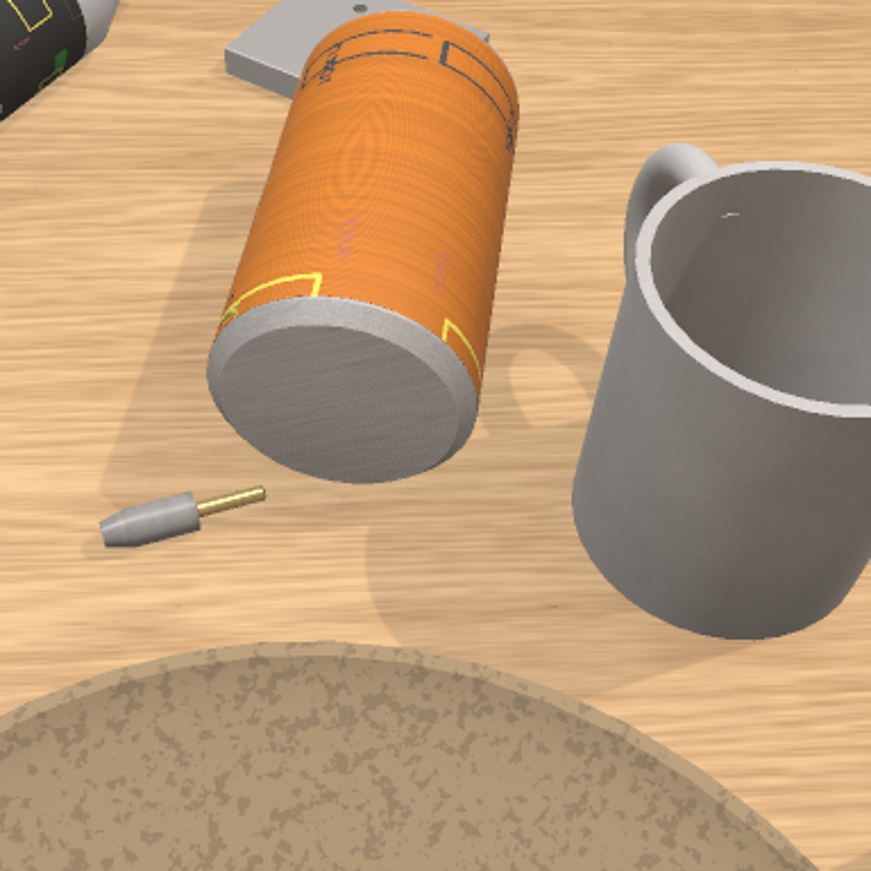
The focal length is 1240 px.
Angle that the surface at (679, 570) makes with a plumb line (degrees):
0
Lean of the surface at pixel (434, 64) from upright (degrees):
75
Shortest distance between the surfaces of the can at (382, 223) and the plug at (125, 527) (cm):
0.7
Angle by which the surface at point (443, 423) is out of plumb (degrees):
0
